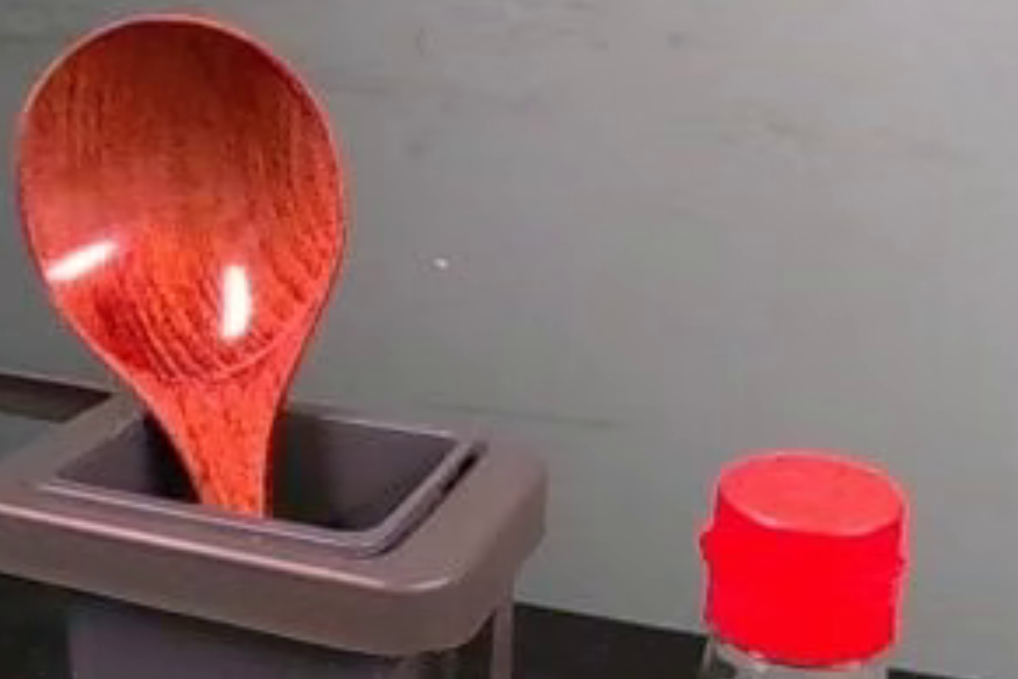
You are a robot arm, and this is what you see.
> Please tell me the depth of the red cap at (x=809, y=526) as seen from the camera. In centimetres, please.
19.9 centimetres
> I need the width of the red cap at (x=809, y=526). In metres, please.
0.029 metres
